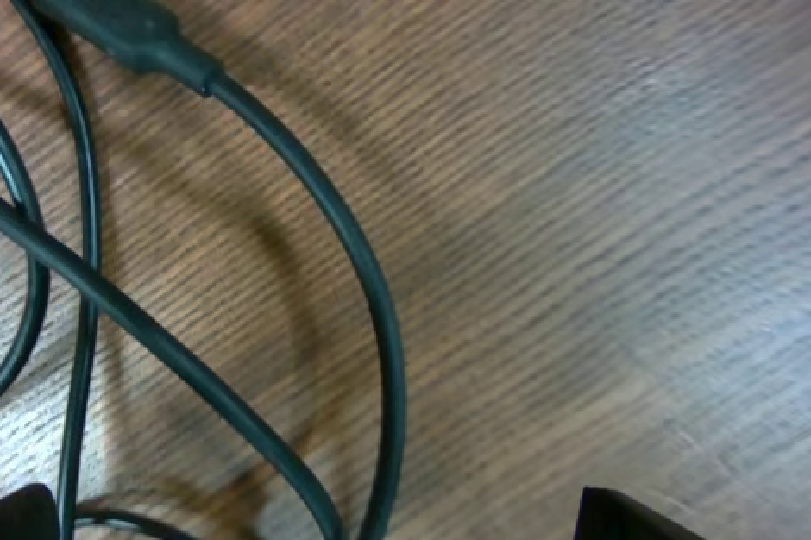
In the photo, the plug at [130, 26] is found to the left of the gripper.
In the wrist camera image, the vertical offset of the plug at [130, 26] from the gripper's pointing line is 76 mm up.
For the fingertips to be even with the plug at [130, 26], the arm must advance 34 mm.
